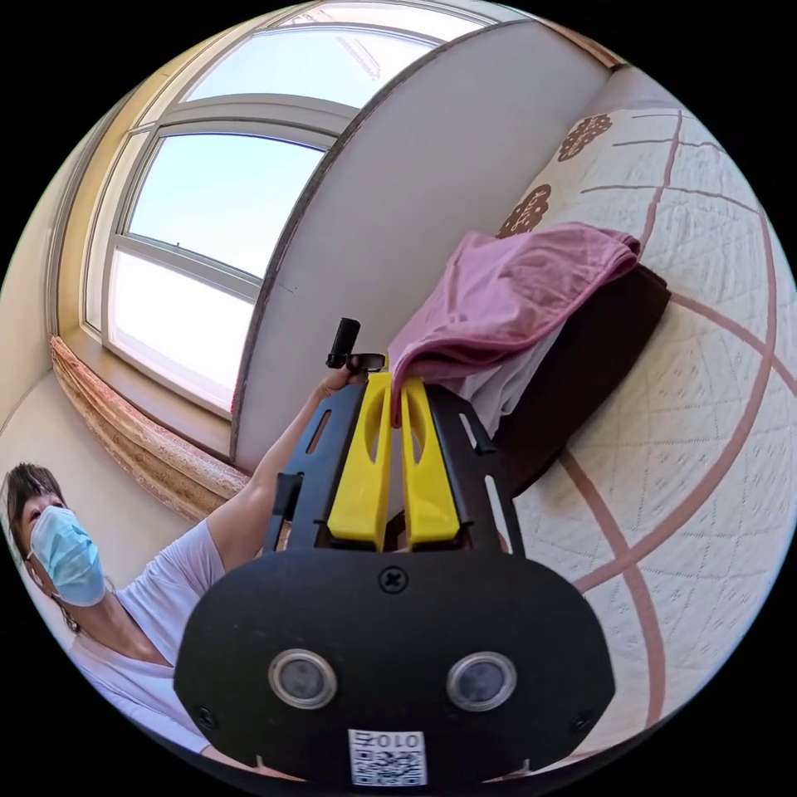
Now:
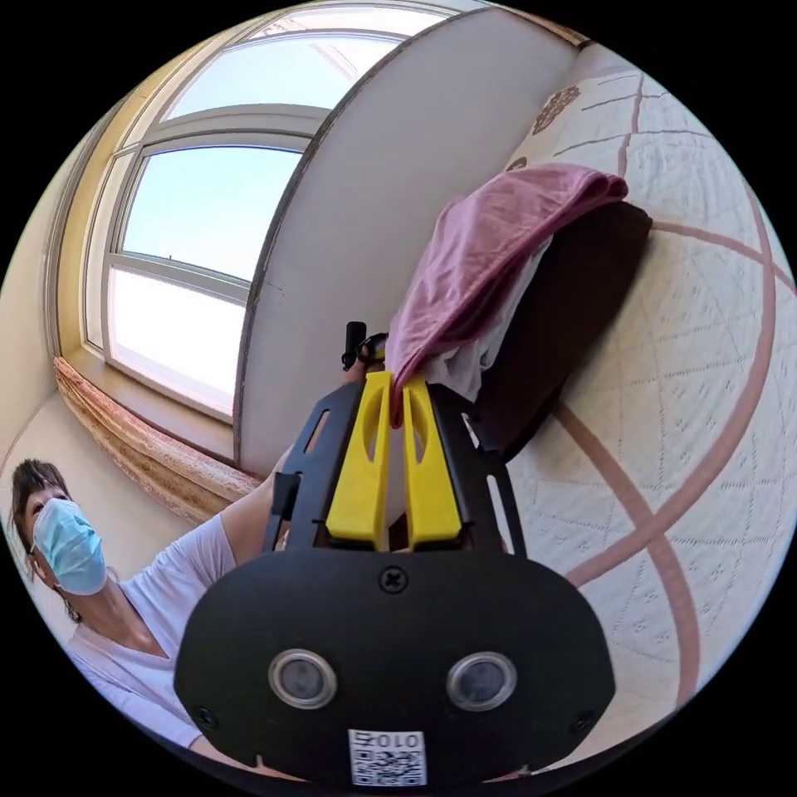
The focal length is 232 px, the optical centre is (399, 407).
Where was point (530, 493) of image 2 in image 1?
[532, 522]
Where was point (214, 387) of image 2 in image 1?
[214, 381]
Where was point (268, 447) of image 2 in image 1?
[264, 445]
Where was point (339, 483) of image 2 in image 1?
moved
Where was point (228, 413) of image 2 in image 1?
[227, 409]
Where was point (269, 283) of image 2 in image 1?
[280, 284]
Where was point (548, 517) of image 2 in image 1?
[547, 544]
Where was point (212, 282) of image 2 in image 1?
[219, 275]
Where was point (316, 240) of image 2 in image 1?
[333, 246]
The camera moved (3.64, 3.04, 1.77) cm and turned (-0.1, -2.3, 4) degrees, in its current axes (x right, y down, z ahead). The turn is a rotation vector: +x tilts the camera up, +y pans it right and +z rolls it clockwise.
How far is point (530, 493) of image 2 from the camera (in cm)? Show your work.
Same point in image 1: (532, 522)
Lens distortion: too large to triangulate
Depth ≈ 15.8 cm
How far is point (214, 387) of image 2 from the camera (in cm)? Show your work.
Same point in image 1: (214, 381)
Lens distortion: too large to triangulate
Depth ≈ 96.4 cm
